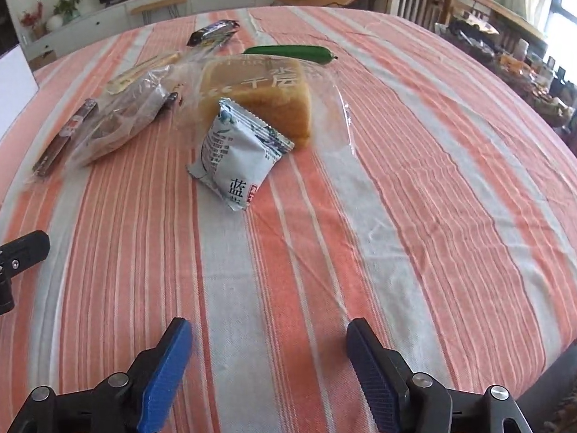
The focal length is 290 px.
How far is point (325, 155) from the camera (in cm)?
18.2
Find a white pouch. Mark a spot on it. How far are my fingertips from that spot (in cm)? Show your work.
Where the fingertips would meet: pixel (268, 327), depth: about 12.9 cm
White pouch: pixel (240, 151), depth: about 14.4 cm
Ahead = object depth - fingertip depth = 14.4 - 12.9 = 1.5 cm
Right of the fingertips: about -1.5 cm
Down from the fingertips: about -8.8 cm
Total distance = sqrt(ahead^2 + right^2 + down^2) = sqrt(1.5^2 + (-1.5)^2 + (-8.8)^2) = 9.1 cm
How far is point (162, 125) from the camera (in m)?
0.21
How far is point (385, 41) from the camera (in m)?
0.34
